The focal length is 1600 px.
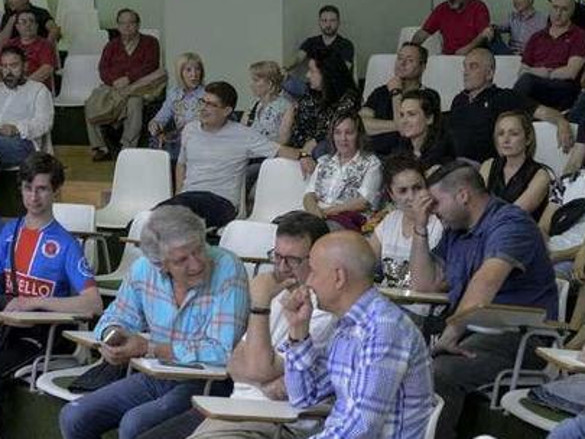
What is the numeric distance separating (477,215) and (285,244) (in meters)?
0.99

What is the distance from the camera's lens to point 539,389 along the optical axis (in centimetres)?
518

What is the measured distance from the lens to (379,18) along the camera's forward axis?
11.9 metres

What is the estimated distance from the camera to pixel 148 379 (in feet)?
18.7

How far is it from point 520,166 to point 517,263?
1.60 m

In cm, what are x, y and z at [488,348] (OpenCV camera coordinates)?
(70, 46, 566)

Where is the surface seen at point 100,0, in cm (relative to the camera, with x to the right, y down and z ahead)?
(-182, -207, 1515)

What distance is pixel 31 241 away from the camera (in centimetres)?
650

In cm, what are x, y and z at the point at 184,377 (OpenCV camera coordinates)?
(-36, 52, 529)

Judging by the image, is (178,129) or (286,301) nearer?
(286,301)

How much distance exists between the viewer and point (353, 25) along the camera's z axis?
1160 centimetres

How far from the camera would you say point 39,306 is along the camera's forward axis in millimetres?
6331

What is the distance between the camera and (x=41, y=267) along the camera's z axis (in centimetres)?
648

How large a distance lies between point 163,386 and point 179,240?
0.57 metres

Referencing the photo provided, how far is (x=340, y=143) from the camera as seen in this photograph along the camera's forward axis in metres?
7.94

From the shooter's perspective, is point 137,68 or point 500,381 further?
point 137,68

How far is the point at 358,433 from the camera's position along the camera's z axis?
4.30m

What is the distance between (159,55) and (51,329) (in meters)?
5.63

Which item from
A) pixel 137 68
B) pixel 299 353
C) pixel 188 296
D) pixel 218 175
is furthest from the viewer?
pixel 137 68

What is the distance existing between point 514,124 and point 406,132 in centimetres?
91

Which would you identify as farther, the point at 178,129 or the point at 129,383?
the point at 178,129

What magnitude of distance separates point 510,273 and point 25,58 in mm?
6453

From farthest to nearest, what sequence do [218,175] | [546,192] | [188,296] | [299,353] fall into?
[218,175]
[546,192]
[188,296]
[299,353]
